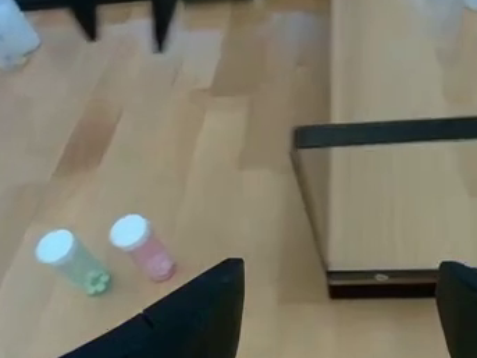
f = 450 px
Relative to my fingertips, how far to the side is the pinkish bottle at <132, 237> in mm? Return JSON. Count right as positive.

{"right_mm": -127}

Along the gripper's forward direction, how far do the fingertips have left to the pinkish bottle at <132, 237> in mm? Return JSON.

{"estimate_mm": 187}

